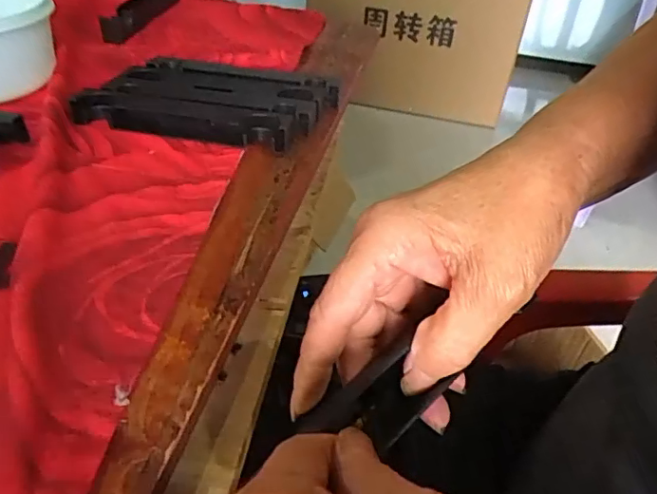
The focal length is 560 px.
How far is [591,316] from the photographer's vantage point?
385 mm

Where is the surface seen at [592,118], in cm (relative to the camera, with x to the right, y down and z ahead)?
(11.2, -5.4, 23.4)

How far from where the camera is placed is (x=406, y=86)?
1592 millimetres

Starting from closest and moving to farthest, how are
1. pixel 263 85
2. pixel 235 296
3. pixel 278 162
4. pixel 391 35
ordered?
1. pixel 235 296
2. pixel 278 162
3. pixel 263 85
4. pixel 391 35

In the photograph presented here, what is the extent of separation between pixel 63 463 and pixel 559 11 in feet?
8.107

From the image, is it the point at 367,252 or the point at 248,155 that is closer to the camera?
the point at 367,252

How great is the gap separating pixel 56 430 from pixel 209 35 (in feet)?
1.827

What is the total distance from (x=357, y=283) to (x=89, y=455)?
5.93 inches

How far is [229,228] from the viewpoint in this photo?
1.311 ft

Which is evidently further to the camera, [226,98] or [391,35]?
[391,35]

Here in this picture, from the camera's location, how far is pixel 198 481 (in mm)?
270

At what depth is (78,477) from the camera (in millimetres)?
245

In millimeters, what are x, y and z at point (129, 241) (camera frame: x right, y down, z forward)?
(-134, -4, 374)

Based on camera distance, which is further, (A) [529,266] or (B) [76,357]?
(B) [76,357]

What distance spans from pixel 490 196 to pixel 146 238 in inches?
9.79

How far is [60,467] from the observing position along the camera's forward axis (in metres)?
0.248

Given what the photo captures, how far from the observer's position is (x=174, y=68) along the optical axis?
21.65 inches

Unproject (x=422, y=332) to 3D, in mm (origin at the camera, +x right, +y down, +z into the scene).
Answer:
(37, 34, 220)

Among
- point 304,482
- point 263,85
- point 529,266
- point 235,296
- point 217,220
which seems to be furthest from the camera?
point 263,85

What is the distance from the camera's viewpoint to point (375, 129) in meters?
1.550

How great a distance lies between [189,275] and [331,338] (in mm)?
161

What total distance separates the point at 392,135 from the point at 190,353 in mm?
1339

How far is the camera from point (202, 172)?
1.462 ft
